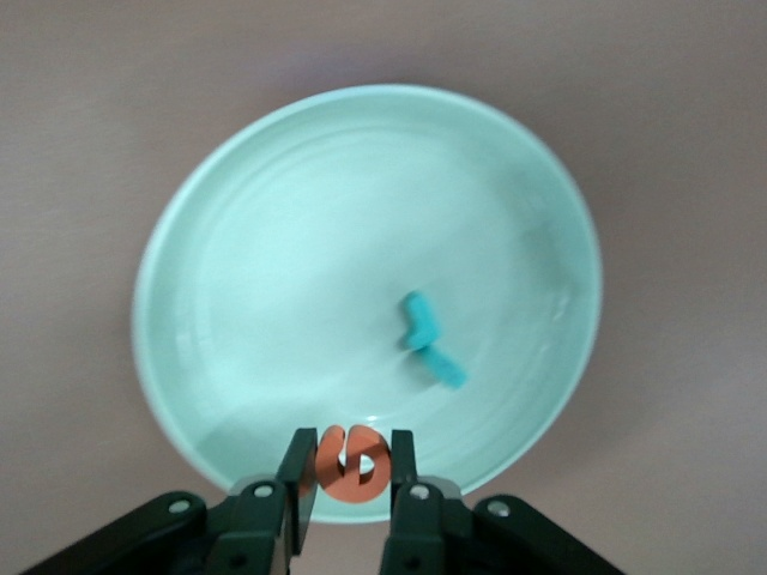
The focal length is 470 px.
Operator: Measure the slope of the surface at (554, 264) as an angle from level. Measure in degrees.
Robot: 35 degrees
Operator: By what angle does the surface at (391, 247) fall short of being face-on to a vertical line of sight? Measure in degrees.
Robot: 0 degrees
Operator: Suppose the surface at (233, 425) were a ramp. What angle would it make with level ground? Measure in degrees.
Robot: 40 degrees
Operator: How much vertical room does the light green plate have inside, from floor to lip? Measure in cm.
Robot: 2.3 cm
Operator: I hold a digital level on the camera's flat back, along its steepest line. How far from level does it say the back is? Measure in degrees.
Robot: 22 degrees
